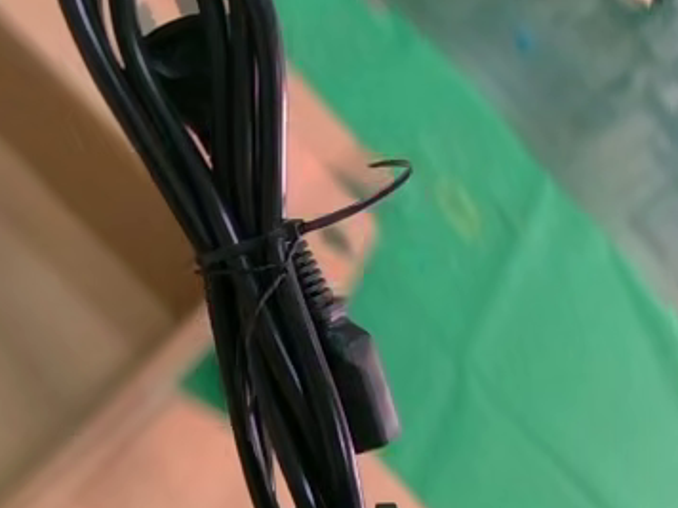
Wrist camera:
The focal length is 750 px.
Query: Which is nearest the camera out of pixel column 404, row 427 and pixel column 635, row 423? Tell me briefly.
Result: Pixel column 404, row 427 is closer.
Query: Which is closer: pixel column 486, row 499, pixel column 185, row 33? Tell me briefly.
Result: Looks like pixel column 185, row 33.
Query: Is pixel column 265, row 356 less than 30 cm out from the lens? (yes/no)
Result: yes
Query: Range to pixel column 330, row 19? Round it. Tell me briefly.
Result: Looks like 59 cm.
Query: the depth at pixel column 579, row 48? Round it. Tell me briefly.
Result: Somewhere near 359 cm.
